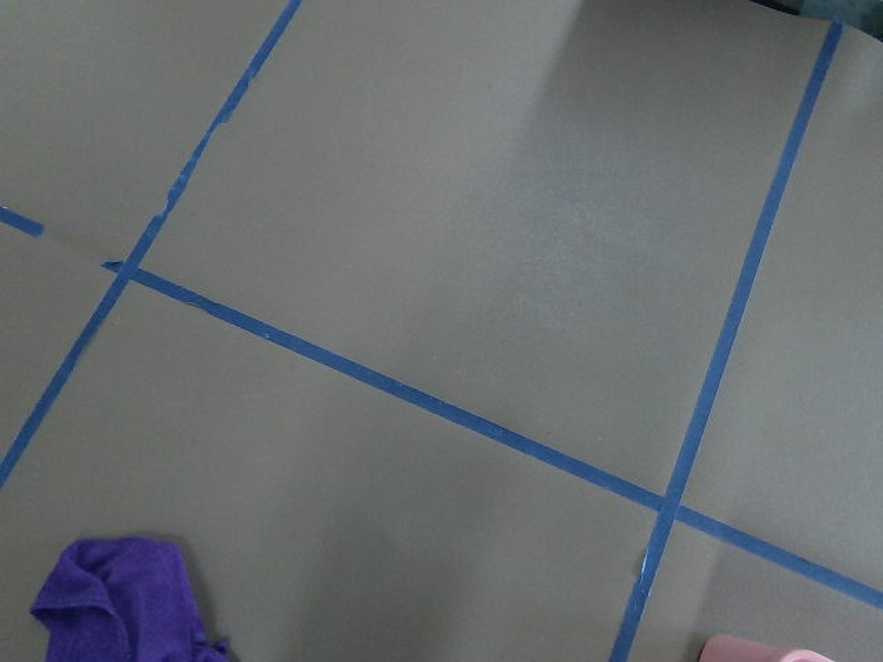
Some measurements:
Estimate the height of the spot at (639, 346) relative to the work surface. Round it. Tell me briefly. The spot at (639, 346) is 0.00m above the work surface.
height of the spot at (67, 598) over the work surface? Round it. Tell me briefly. Measured up from the work surface, the spot at (67, 598) is at 0.02m.
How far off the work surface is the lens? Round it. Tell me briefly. The camera is 0.42m above the work surface.
